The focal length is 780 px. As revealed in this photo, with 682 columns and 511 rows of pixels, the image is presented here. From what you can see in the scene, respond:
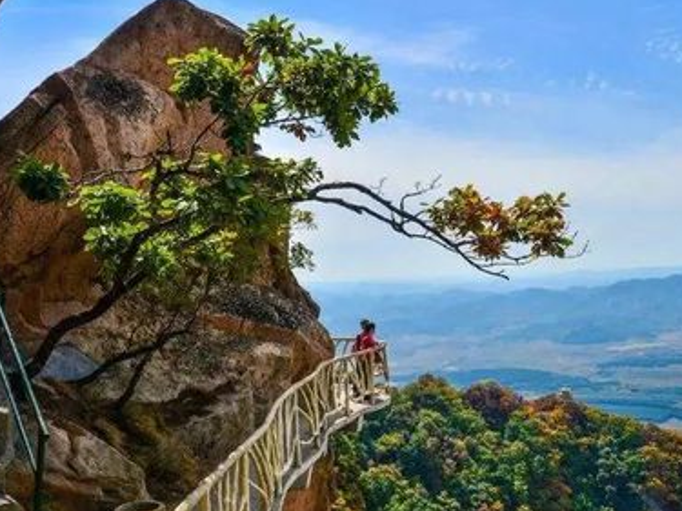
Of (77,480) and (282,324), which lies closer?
(77,480)

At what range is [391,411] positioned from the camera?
171ft

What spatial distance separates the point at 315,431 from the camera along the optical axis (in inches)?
501

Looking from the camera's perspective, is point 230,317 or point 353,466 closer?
point 230,317

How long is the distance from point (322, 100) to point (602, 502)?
149ft

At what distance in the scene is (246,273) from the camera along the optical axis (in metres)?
12.6

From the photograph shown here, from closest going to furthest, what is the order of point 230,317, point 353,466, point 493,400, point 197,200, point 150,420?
point 197,200 < point 150,420 < point 230,317 < point 353,466 < point 493,400

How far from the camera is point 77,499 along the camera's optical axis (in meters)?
9.98

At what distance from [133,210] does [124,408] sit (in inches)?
179

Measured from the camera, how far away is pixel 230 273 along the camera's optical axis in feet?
42.3

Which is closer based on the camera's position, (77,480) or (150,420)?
(77,480)

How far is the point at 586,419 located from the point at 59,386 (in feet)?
155

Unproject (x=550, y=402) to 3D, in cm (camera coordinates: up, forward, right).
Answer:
(-1064, 5463, 1508)

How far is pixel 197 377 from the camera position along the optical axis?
14.6 meters

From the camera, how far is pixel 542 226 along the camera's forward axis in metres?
9.79

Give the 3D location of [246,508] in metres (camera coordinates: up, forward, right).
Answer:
(-2.44, 7.59, -0.90)

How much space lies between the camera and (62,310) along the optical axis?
15.2m

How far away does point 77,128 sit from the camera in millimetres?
15452

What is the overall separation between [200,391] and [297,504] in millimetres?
2819

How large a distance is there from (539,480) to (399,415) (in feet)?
32.9

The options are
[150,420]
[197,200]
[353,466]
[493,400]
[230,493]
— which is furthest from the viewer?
[493,400]

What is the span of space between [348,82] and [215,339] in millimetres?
7055

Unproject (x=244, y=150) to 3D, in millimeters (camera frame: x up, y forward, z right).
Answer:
(1305, 9949, -1174)
